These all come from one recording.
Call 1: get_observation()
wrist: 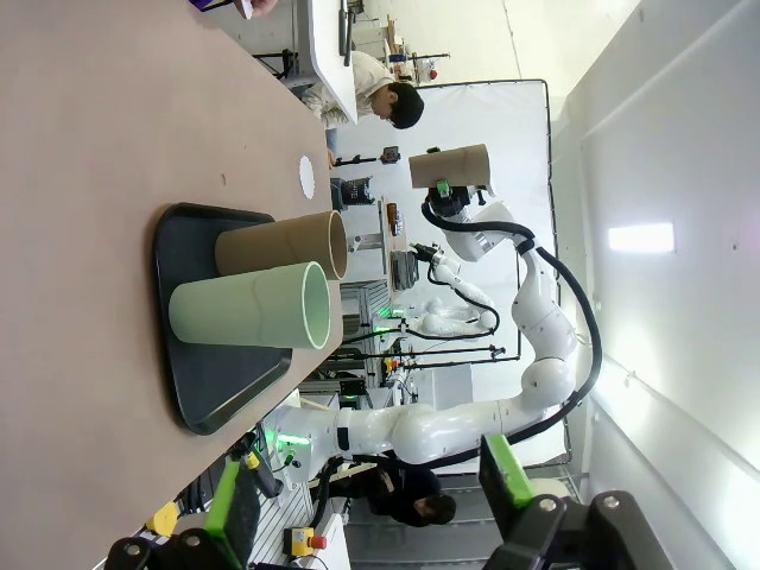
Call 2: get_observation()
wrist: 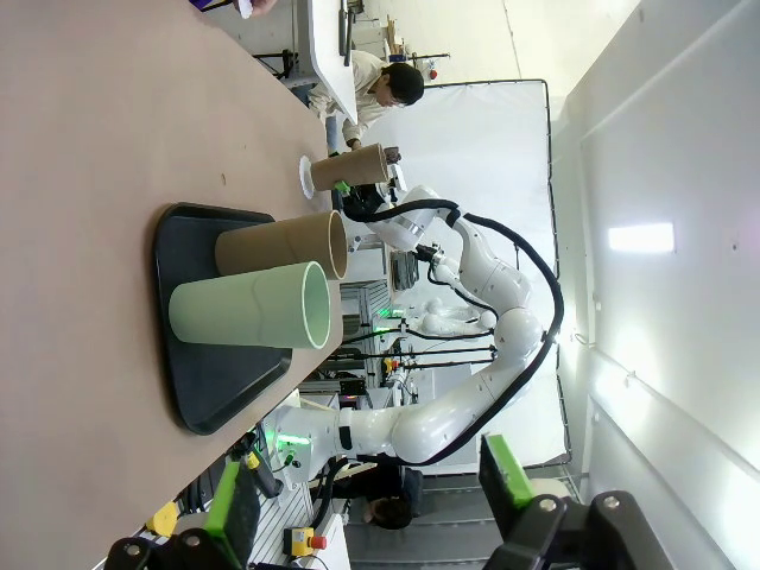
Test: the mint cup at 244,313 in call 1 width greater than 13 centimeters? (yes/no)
No.
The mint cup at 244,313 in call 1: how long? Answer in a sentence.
A ruler laid along the mint cup at 244,313 in call 1 would read about 17.7 centimeters.
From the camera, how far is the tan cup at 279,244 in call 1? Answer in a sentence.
The depth at the tan cup at 279,244 in call 1 is 50.1 centimeters.
